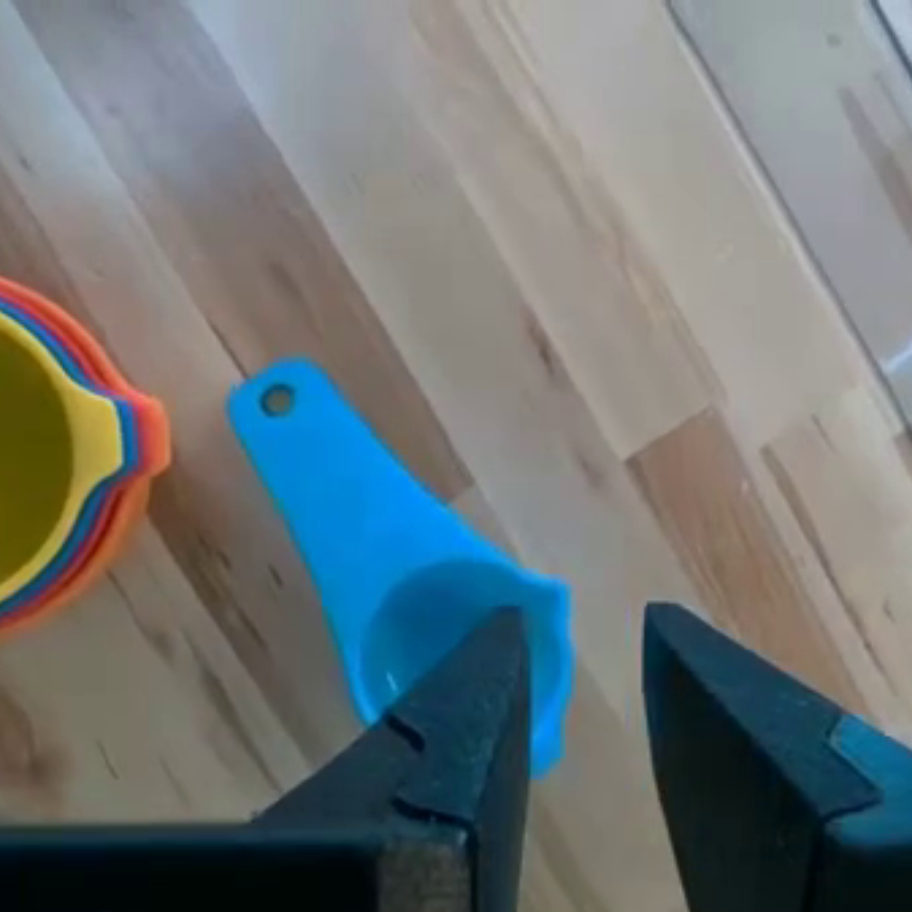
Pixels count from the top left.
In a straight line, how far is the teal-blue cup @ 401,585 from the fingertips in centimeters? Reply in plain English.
About 14.0 centimetres from the teal-blue cup @ 401,585.
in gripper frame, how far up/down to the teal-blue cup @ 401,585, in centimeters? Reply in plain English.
It's 5.4 centimetres down in the gripper's frame.
